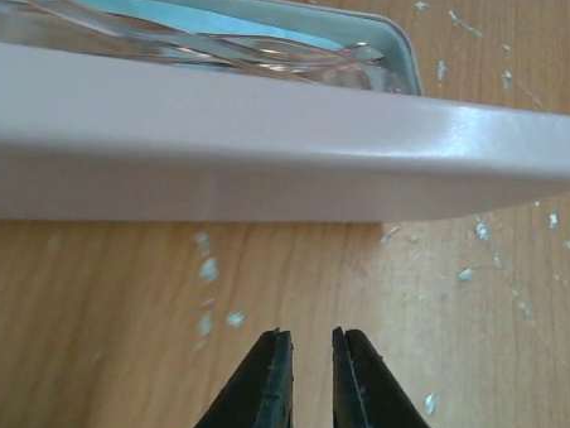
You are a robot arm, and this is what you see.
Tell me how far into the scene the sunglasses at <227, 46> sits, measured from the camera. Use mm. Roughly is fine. approx. 164 mm
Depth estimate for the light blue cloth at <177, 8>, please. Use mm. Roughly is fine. approx. 161 mm
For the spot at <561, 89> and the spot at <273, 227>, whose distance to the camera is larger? the spot at <561, 89>
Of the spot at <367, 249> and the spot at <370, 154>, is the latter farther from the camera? no
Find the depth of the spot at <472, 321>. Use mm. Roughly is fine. approx. 180 mm
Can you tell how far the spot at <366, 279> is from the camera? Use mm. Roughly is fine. approx. 170 mm
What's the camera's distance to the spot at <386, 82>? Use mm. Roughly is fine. approx. 177 mm
